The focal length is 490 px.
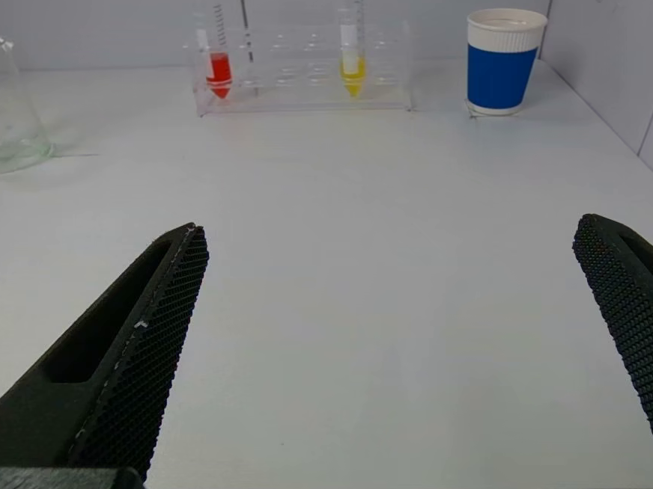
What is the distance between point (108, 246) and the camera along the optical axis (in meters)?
0.36

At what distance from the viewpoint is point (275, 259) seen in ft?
1.11

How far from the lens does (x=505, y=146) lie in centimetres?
45.3

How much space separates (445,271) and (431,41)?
45.3cm

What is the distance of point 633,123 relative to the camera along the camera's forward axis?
433 millimetres

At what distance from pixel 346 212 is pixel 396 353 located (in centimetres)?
14.4

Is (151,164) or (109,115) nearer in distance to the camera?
(151,164)

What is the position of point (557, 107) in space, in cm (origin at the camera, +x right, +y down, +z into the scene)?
(25.2, -15.0, 52.0)

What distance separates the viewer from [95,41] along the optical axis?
26.99 inches

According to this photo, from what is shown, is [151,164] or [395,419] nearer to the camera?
[395,419]

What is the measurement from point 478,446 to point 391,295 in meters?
0.11

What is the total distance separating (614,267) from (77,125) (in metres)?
0.57

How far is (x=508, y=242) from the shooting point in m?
0.34

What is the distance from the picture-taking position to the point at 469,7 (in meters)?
0.63

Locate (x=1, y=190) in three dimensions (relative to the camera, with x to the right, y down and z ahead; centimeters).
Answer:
(-28.2, -4.7, 43.8)

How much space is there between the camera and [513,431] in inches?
8.74

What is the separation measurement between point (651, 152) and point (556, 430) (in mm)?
304

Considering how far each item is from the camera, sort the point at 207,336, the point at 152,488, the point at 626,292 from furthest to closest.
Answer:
the point at 207,336, the point at 152,488, the point at 626,292

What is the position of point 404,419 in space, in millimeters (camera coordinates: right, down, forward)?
(38, 85, 232)

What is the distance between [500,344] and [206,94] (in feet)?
1.41

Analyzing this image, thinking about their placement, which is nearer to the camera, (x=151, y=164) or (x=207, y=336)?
(x=207, y=336)

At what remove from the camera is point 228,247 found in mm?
353

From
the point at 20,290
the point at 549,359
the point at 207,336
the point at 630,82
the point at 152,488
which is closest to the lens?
the point at 152,488
